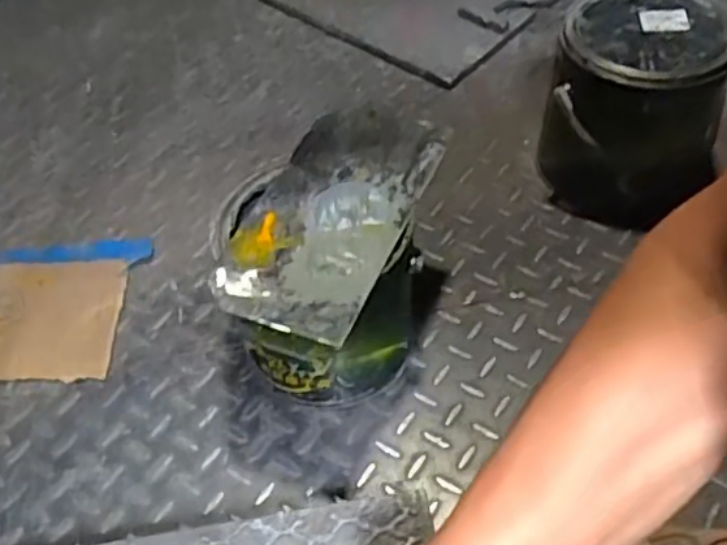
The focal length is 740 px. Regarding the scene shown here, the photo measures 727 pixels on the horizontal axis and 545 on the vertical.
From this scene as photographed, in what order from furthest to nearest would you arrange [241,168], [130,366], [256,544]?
1. [241,168]
2. [130,366]
3. [256,544]

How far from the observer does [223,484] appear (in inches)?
24.03

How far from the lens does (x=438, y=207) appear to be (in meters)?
0.80

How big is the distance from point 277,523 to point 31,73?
2.242 ft

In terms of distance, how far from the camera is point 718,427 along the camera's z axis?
0.31 metres

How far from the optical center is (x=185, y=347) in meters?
0.70

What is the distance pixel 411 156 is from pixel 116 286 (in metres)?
0.34

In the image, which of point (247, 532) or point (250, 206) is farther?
point (250, 206)

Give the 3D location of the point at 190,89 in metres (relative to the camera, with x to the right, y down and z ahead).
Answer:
(-0.219, -0.231, 0.939)

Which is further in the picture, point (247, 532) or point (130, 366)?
point (130, 366)

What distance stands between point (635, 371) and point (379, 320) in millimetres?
310

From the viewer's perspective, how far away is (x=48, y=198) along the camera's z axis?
844 mm

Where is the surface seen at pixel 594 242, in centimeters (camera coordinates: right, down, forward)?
(23.1, -2.9, 76.1)

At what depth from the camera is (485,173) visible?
0.83m

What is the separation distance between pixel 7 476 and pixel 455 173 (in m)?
0.54

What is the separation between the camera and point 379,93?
0.93 meters

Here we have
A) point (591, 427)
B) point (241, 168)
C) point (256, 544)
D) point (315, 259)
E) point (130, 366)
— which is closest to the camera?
point (591, 427)

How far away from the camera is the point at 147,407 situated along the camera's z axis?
2.170 ft

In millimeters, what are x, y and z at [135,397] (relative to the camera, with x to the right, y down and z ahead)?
(-210, 115, 668)

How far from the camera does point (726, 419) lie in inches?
12.19

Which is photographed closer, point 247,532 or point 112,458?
point 247,532

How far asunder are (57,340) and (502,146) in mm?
523

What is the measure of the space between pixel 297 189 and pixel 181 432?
0.24m
